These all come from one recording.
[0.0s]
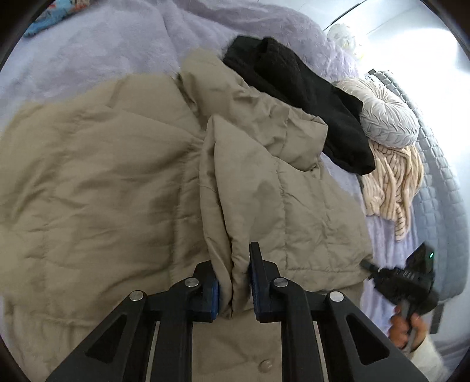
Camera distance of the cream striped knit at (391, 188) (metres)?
Roughly 0.421 m.
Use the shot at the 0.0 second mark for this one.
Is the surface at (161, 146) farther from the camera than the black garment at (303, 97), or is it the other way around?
The black garment at (303, 97).
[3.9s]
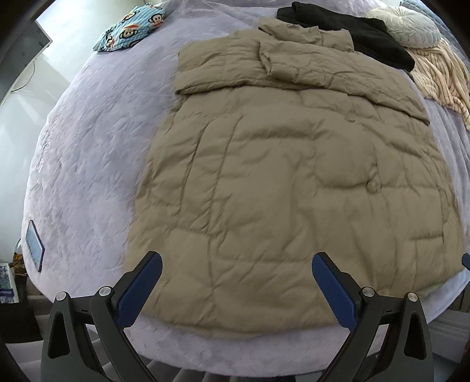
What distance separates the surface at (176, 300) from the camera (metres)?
Roughly 0.155 m.
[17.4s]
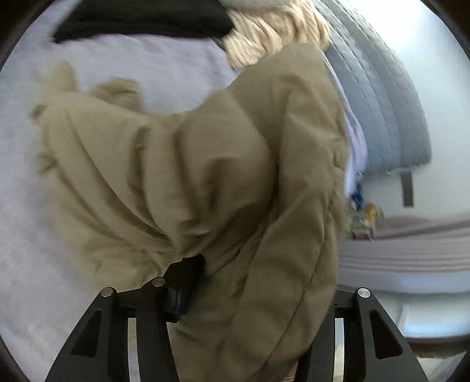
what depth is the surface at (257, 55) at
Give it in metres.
Roughly 0.384 m.
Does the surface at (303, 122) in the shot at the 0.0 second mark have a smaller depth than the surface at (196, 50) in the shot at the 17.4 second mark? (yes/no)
Yes.
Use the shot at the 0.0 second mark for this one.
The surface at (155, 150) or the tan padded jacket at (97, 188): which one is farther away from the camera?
The surface at (155, 150).
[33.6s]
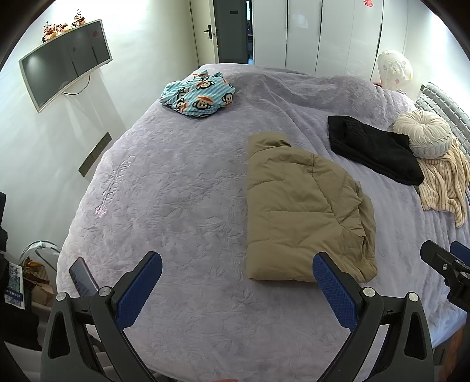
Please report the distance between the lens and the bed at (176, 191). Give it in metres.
Roughly 0.480 m.
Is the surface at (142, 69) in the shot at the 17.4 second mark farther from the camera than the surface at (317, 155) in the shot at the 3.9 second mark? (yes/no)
Yes.
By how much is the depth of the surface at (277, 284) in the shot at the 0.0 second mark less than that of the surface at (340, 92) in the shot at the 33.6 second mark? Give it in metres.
0.647 m.
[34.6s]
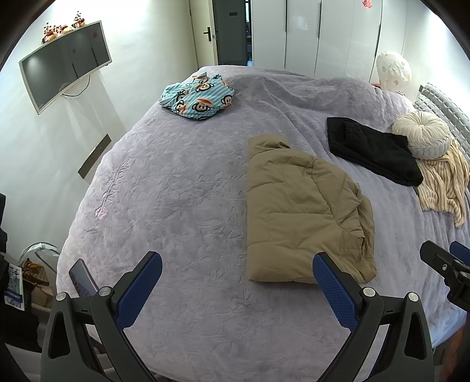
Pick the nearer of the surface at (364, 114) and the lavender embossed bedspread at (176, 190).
The lavender embossed bedspread at (176, 190).
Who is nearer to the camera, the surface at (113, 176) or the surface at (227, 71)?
The surface at (113, 176).
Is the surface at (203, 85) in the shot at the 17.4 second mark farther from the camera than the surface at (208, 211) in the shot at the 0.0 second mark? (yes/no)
Yes.
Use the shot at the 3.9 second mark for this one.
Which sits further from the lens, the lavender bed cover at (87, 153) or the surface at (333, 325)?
The lavender bed cover at (87, 153).
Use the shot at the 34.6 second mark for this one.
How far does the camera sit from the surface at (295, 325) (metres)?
Roughly 0.300 m.
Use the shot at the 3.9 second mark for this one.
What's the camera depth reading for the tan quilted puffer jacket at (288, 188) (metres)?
Roughly 0.172 m.
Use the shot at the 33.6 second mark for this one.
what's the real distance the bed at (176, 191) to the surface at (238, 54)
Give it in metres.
Roughly 1.971 m.
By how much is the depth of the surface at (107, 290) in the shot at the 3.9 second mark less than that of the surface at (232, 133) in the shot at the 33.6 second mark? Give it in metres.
0.567 m.
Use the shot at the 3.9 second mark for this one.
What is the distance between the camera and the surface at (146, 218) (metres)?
Roughly 0.193 m.
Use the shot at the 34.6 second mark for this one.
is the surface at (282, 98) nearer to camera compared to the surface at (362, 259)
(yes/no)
No.
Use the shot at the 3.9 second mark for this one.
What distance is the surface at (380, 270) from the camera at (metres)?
Roughly 0.132 m.
